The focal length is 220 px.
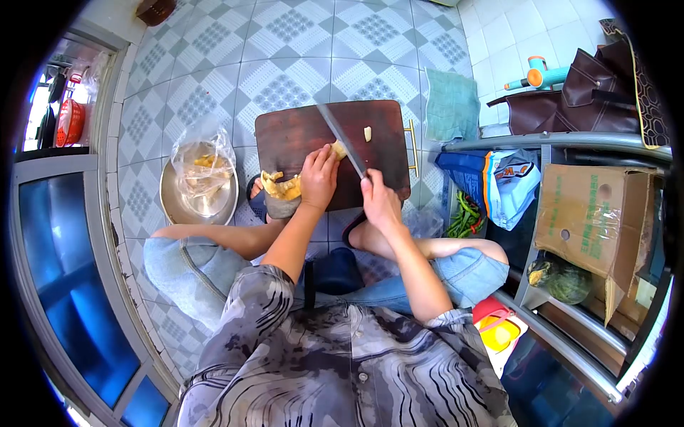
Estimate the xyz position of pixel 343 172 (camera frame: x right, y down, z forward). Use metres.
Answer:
(-0.005, -0.110, 0.502)

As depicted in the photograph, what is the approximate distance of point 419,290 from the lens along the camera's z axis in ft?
1.225

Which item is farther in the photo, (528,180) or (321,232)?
(321,232)

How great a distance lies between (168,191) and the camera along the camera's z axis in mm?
535

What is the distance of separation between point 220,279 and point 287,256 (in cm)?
12.6

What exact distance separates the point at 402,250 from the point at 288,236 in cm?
21.2

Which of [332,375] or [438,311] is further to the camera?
[438,311]

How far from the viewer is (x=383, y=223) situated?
1.369 ft

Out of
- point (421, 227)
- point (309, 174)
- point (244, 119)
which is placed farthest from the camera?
point (421, 227)

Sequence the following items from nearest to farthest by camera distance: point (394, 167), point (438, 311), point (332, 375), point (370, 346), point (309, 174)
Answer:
point (332, 375) < point (370, 346) < point (438, 311) < point (309, 174) < point (394, 167)

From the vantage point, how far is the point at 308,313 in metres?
0.357

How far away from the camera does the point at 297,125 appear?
46.3 centimetres

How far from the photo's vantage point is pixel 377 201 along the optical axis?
1.387ft

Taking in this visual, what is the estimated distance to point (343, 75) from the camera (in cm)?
59.0

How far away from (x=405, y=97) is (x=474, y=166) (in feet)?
1.089

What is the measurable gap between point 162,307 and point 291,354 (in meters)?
0.914

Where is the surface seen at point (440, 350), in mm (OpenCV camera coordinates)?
(135, 187, 252)

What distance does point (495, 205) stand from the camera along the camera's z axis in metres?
0.454

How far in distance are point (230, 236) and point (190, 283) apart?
0.447 feet

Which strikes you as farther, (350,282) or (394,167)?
(350,282)

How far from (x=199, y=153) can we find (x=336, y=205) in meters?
0.459

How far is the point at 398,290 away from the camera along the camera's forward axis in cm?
47.0

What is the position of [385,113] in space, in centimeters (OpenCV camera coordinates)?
(9.4, -25.7, 48.0)
